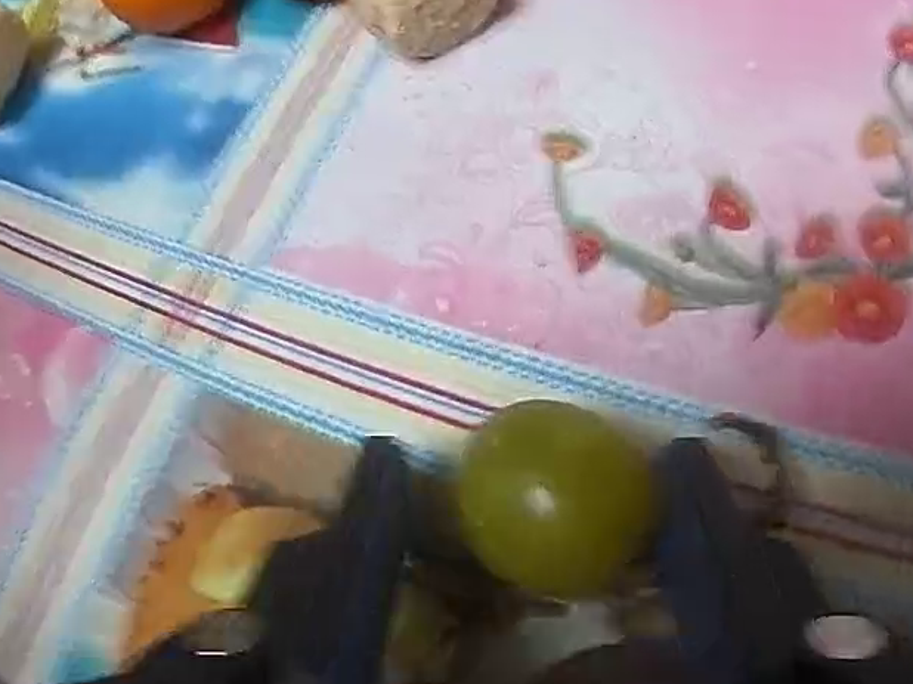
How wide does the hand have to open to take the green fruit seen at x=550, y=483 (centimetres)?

2.6

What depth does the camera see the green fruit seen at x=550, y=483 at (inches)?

4.3

